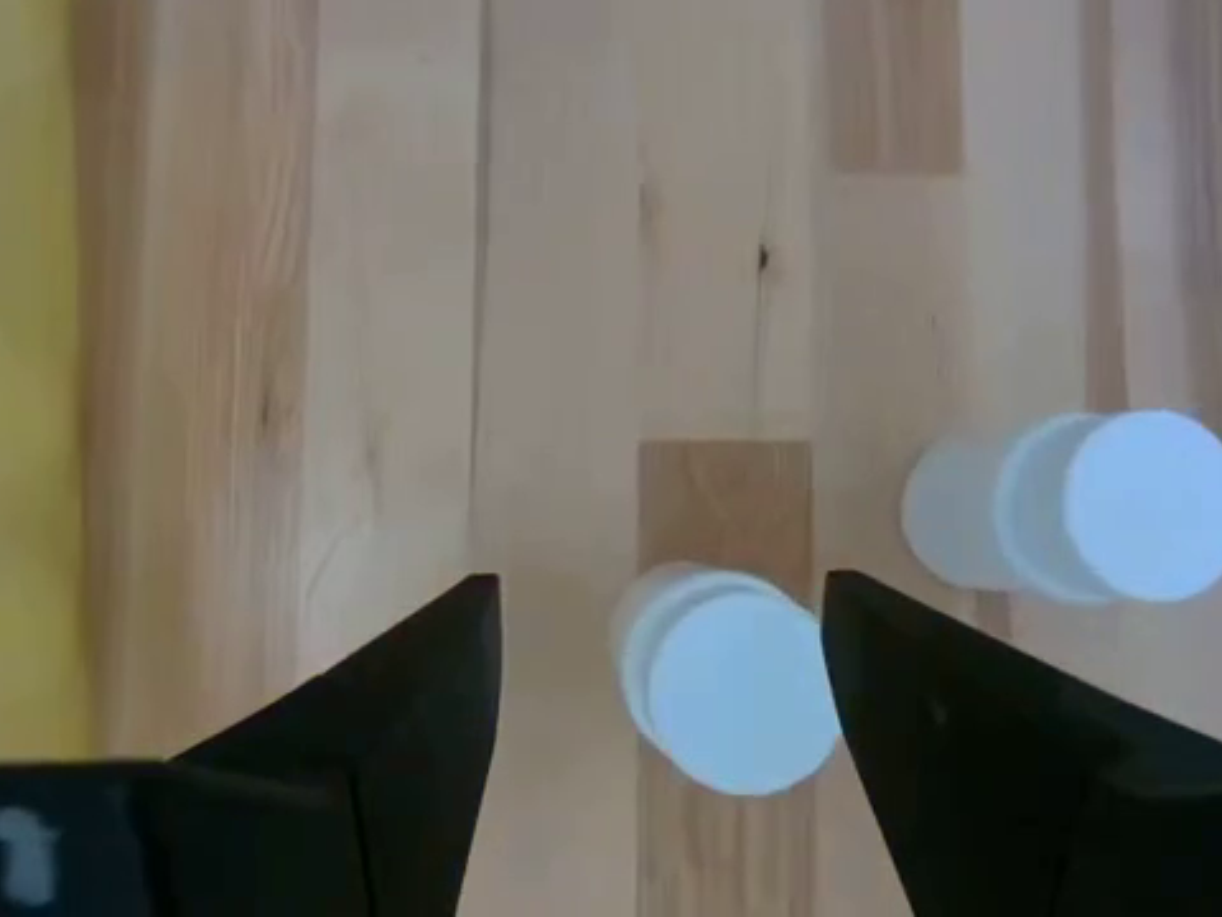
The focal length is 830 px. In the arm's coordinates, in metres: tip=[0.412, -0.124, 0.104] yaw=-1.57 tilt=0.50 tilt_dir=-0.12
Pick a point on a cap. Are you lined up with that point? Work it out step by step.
Cap: at (1154, 475)
Going straight down, the gripper lands at: (625, 601)
Gap right in the picture ≈ 0.093 m
Gap up in the picture ≈ 0.023 m
Picture right, in the arm's axes = (cos(yaw), sin(yaw)) = (cos(-1.57), sin(-1.57)) = (0.001, -1.000)
Picture up, in the arm's axes = (-sin(yaw), cos(yaw)) = (1.000, 0.001)
Move = gap right × picture right + gap up × picture up = 0.093 × (0.001, -1.000) + 0.023 × (1.000, 0.001) = (0.023, -0.093) m
Goal = tip + move = (0.412, -0.124) + (0.023, -0.093) = (0.435, -0.217) m
Distance to move = √(0.023² + (-0.093)²) = 0.096 m
Lined up (within 0.02 m)? 0.096 ≥ 0.02, so no
